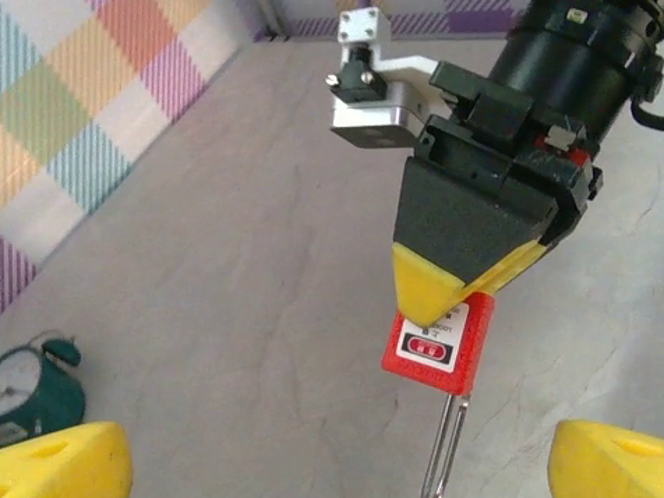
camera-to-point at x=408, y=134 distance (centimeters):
26.8
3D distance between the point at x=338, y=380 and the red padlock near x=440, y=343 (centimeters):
19.2
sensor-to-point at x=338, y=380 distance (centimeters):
41.6
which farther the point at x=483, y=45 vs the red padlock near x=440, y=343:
point at x=483, y=45
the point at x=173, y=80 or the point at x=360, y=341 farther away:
point at x=173, y=80
